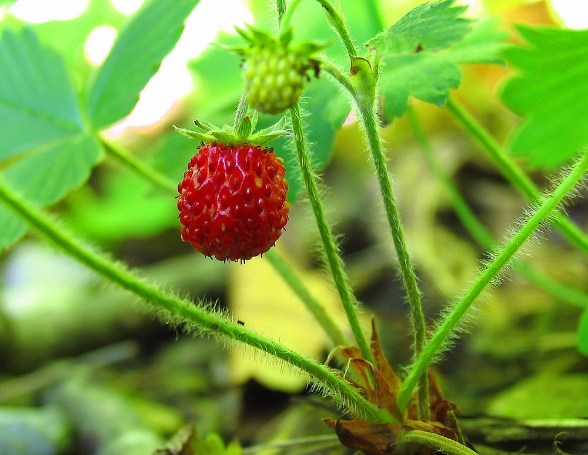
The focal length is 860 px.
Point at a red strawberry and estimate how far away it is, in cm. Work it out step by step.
Pixel: (233, 201)
Edge pixels: (220, 259), (246, 145)
Apparent span = √((246 - 220)² + (259 - 145)²) = 117 px
Physical span ≈ 1.4 cm
Distance = focal length · physical span / apparent span = 860 · 1.4 / 117 = 10.3 cm
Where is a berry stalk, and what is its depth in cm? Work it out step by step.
Pixel: (328, 238)
Edge pixels: (290, 109), (366, 359)
Apparent span = √((366 - 290)² + (359 - 109)²) = 261 px
Physical span ≈ 3.4 cm
Distance = focal length · physical span / apparent span = 860 · 3.4 / 261 = 11.2 cm
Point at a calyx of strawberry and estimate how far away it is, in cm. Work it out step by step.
Pixel: (236, 131)
Edge pixels: (178, 132), (289, 131)
Apparent span = √((289 - 178)² + (132 - 131)²) = 111 px
Physical span ≈ 1.3 cm
Distance = focal length · physical span / apparent span = 860 · 1.3 / 111 = 10.1 cm
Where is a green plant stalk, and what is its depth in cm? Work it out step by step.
Pixel: (391, 213)
Edge pixels: (359, 61), (427, 416)
Apparent span = √((427 - 359)² + (416 - 61)²) = 361 px
Physical span ≈ 4.5 cm
Distance = focal length · physical span / apparent span = 860 · 4.5 / 361 = 10.7 cm
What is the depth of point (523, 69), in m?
0.15
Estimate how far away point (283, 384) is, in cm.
15.8
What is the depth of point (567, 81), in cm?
14.5
